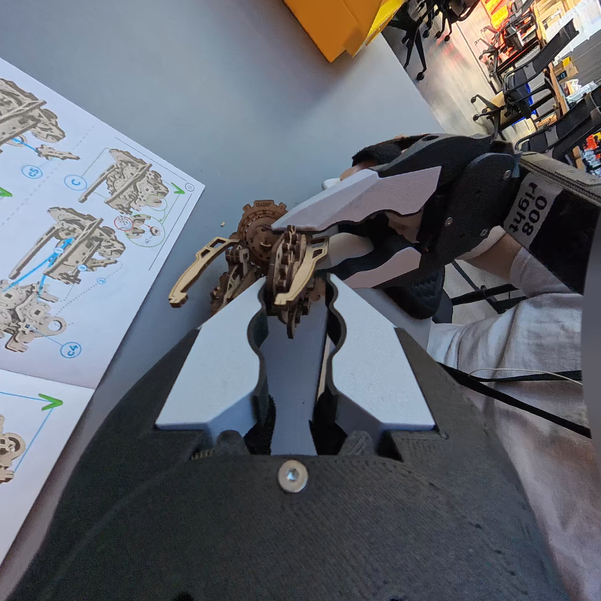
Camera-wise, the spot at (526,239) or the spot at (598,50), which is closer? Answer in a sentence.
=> Weighing the spot at (526,239) against the spot at (598,50) for camera distance, the nearer is the spot at (526,239).
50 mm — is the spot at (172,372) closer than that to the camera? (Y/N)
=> N
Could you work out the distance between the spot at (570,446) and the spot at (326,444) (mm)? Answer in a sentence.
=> The estimated distance from the spot at (326,444) to the spot at (570,446) is 242 mm.
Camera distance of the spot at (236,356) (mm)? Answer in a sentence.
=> The distance from the camera to the spot at (236,356) is 82 mm.
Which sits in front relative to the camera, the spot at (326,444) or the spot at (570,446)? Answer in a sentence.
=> Measured from the camera, the closer of the spot at (326,444) and the spot at (570,446) is the spot at (326,444).
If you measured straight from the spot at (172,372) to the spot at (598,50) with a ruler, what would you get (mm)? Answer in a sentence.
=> The distance separating the spot at (172,372) and the spot at (598,50) is roughly 6838 mm.
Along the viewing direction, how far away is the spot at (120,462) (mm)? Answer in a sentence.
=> Relative to the camera, the spot at (120,462) sits at a depth of 56 mm.
